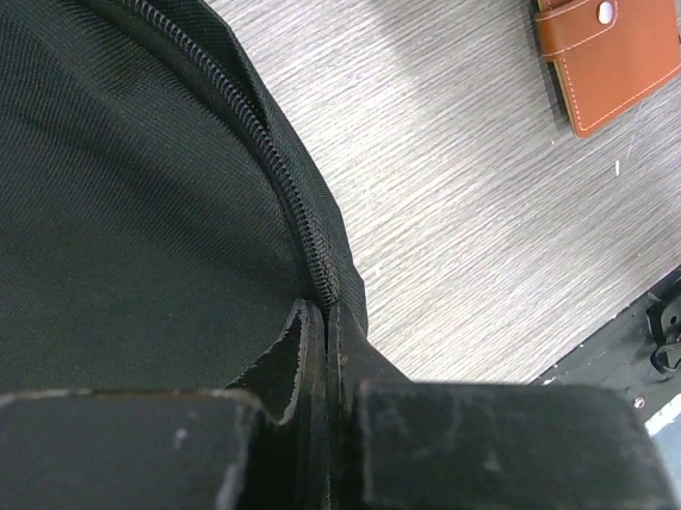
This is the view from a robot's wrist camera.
What is the direct line distance between the surface at (460, 129) and the surface at (423, 169)?
A) 6 centimetres B) 3 centimetres C) 4 centimetres
B
How far from the camera would you say the surface at (45, 167) is?
A) 16 centimetres B) 25 centimetres
A
Report the depth value at the surface at (233, 199).
A) 17 centimetres B) 36 centimetres C) 77 centimetres
A
is the surface at (460, 129) closer than 40 centimetres to the camera
A) Yes B) No
A
